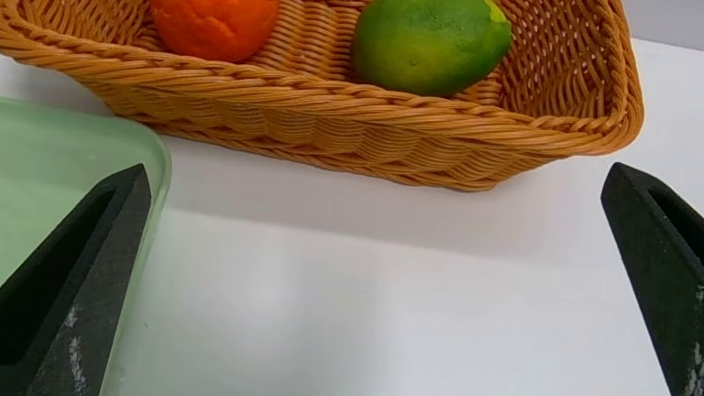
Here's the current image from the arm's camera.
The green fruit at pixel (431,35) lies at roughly thirty-one centimetres from the camera.
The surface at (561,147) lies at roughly twenty-six centimetres from the camera.
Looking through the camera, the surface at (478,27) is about thirty-one centimetres away.
